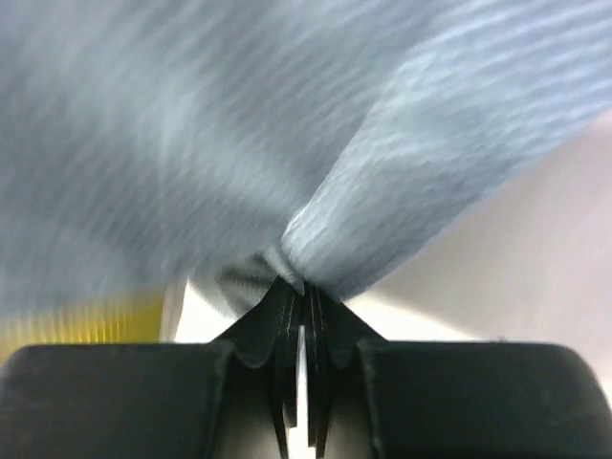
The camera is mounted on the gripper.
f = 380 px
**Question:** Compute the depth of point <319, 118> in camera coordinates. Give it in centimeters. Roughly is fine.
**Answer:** 10 cm

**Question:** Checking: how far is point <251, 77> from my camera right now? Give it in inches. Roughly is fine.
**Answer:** 3 in

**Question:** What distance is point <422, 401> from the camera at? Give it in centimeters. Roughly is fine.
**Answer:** 3 cm

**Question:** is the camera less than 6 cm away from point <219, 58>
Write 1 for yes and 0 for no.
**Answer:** 0

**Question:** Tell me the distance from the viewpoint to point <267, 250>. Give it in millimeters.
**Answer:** 129 mm

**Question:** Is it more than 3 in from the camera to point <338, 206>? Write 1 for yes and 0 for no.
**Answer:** 1

